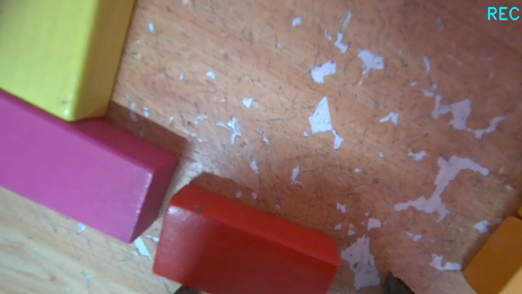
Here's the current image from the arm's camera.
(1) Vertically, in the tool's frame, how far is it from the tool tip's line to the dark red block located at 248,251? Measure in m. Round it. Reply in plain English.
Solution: The vertical component of the dark red block located at 248,251's offset from the gripper axis, in the wrist image, is 0.03 meters up.
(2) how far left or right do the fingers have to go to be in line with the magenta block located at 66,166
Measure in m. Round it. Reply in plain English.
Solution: Taken left-right from the claw, the magenta block located at 66,166 is located 0.07 meters to the left.
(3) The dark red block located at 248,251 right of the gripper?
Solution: no
